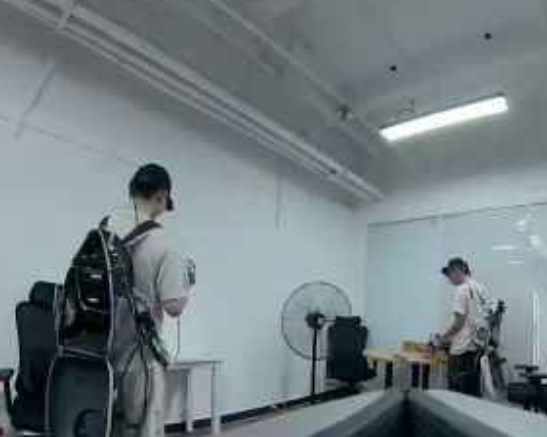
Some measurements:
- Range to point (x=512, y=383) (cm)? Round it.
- roughly 176 centimetres
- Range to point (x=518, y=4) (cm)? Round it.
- roughly 166 centimetres
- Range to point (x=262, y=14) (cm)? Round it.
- roughly 276 centimetres
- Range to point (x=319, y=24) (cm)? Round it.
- roughly 270 centimetres
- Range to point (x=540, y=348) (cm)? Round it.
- roughly 184 centimetres
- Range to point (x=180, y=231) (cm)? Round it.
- roughly 272 centimetres
